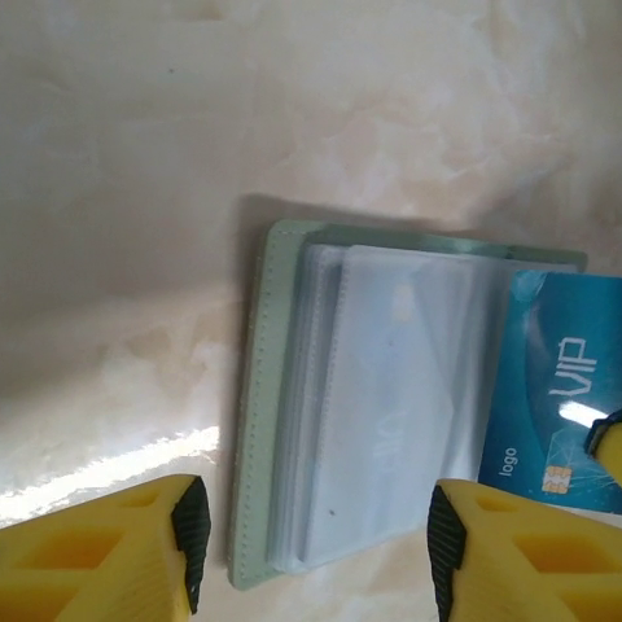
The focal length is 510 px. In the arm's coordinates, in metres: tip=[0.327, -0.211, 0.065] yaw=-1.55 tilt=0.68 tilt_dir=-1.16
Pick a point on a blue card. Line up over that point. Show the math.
Blue card: pixel (591, 344)
Going straight down, the gripper lands at: (203, 412)
Offset right in the image ~ 0.114 m
Offset up in the image ~ 0.010 m
Image right, in the arm's axes = (cos(yaw), sin(yaw)) = (cos(-1.55), sin(-1.55)) = (0.021, -1.000)
Image up, in the arm's axes = (-sin(yaw), cos(yaw)) = (1.000, 0.021)
Move = offset right * image right + offset up * image up = 0.114 * (0.021, -1.000) + 0.010 * (1.000, 0.021) = (0.012, -0.114) m
New position = tip + move = (0.327, -0.211) + (0.012, -0.114) = (0.339, -0.325) m
Length of the move = sqrt(0.012**2 + (-0.114)**2) = 0.115 m
Lined up before the move (within 0.02 m)? 0.115 >= 0.02, so no
